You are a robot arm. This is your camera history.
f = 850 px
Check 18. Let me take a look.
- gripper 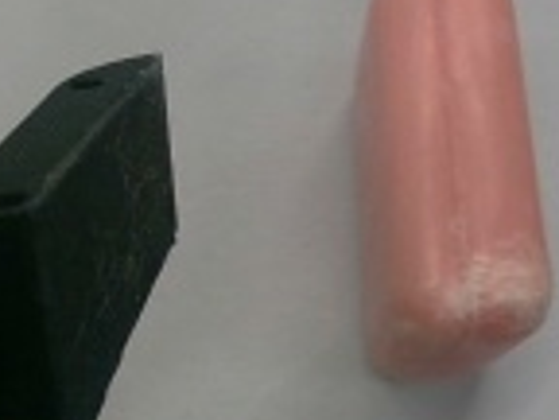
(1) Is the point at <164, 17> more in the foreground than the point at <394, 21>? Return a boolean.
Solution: false
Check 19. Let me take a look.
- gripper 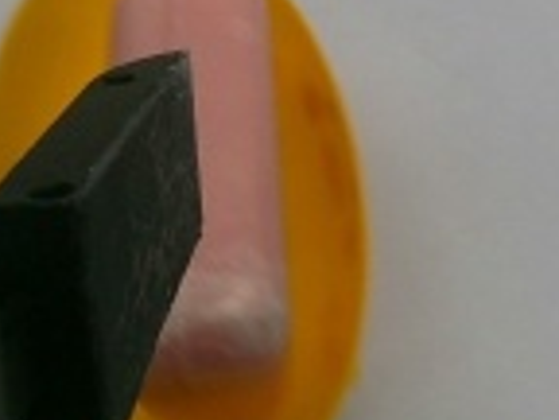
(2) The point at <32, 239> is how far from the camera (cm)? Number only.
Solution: 7.9
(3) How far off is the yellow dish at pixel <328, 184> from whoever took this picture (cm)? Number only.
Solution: 18.2
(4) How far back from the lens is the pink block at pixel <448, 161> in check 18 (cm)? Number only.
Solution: 14.7
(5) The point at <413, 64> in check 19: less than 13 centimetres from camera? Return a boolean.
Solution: false
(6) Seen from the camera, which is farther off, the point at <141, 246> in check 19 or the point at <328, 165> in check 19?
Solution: point at <328, 165> in check 19
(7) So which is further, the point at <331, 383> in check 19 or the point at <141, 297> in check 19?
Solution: point at <331, 383> in check 19
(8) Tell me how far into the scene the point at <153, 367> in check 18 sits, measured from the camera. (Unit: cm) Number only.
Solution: 18.8
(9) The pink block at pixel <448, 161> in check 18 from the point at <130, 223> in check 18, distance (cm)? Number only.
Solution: 6.8
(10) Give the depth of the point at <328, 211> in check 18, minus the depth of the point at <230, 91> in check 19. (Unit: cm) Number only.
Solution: 2.8
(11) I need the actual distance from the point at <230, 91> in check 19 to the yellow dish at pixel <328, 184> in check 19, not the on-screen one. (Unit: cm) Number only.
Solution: 3.0
